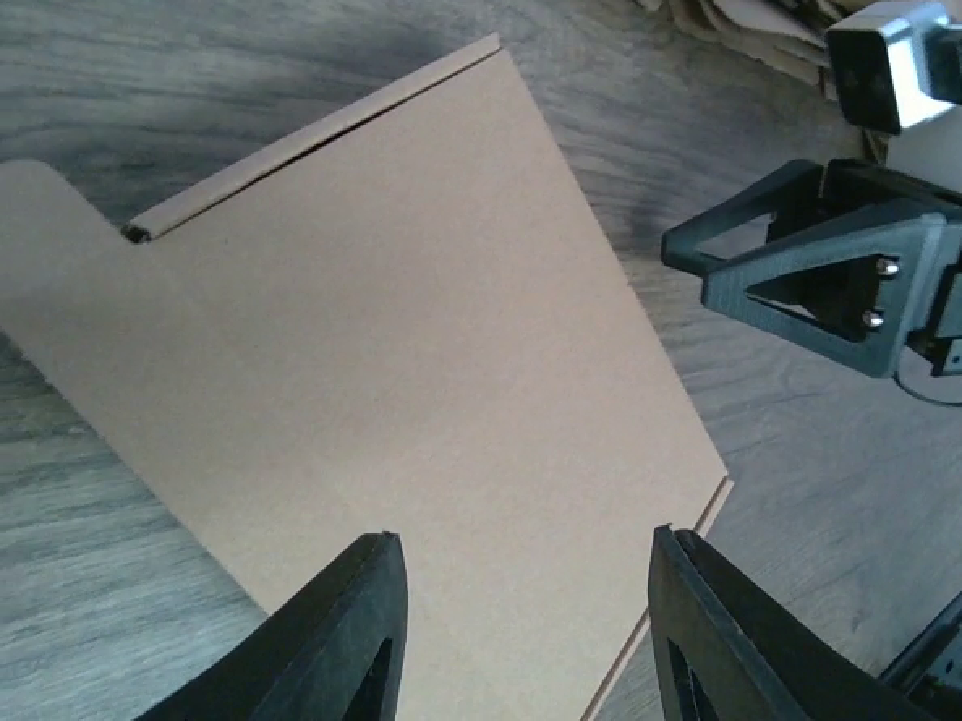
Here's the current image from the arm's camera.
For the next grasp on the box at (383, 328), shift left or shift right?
left
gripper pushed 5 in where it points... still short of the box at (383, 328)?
no
